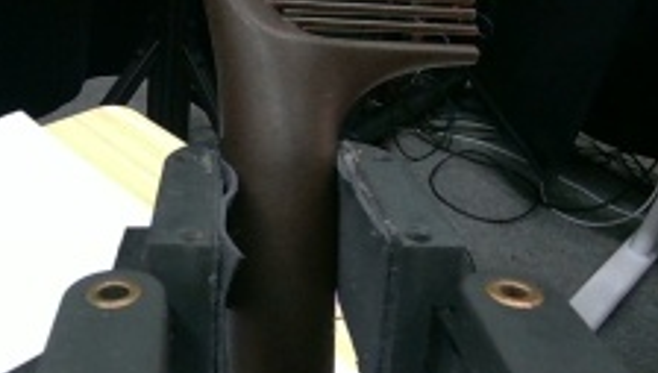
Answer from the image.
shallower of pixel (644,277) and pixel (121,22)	Pixel (121,22).
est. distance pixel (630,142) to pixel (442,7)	1.79 m.
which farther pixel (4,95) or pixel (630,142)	Pixel (630,142).
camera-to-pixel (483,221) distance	1.61 m.
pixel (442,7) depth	0.11 m.
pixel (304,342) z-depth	0.10 m.
